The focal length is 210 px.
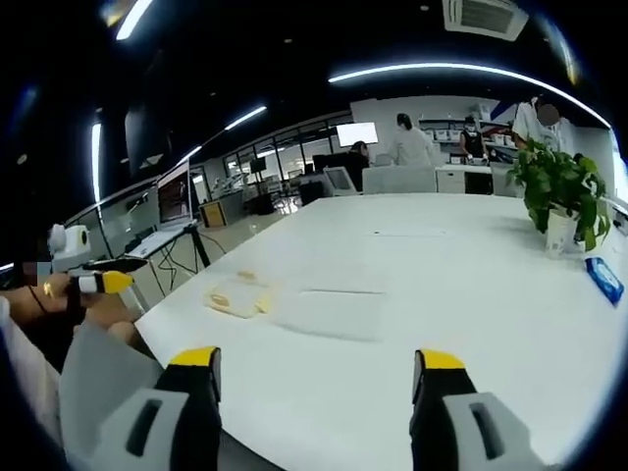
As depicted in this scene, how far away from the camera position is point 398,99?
144.45 inches

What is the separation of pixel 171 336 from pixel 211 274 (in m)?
0.269

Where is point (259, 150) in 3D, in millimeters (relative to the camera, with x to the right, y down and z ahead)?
(-1551, -2824, 5177)

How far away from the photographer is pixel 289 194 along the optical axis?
5.307m

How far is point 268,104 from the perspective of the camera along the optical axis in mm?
3699

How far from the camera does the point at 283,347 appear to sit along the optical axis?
0.281 metres

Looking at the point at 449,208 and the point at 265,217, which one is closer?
the point at 449,208

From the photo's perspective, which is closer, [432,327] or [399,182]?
[432,327]

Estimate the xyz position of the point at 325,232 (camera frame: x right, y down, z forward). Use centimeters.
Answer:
(3.6, -6.5, 70.8)

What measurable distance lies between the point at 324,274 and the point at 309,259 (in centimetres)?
9.4

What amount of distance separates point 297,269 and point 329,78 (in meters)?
3.873

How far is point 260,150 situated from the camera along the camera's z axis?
5.178 m

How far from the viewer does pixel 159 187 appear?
0.735 meters

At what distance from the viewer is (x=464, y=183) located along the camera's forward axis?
201.1 centimetres

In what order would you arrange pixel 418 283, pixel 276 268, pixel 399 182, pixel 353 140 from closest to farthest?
pixel 418 283 → pixel 276 268 → pixel 399 182 → pixel 353 140

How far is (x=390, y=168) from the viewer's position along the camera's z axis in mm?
1092

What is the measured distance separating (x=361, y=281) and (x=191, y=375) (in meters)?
0.362
